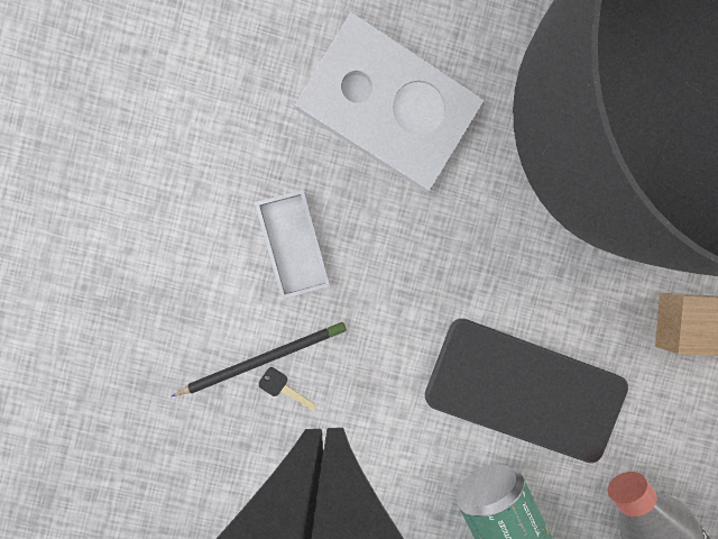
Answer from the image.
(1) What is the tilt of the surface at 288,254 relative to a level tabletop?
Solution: 0 deg.
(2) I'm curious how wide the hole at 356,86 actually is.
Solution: 0.9in.
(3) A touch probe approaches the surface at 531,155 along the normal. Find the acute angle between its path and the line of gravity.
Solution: 82 deg.
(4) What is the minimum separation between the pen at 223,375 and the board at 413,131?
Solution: 4.7in.
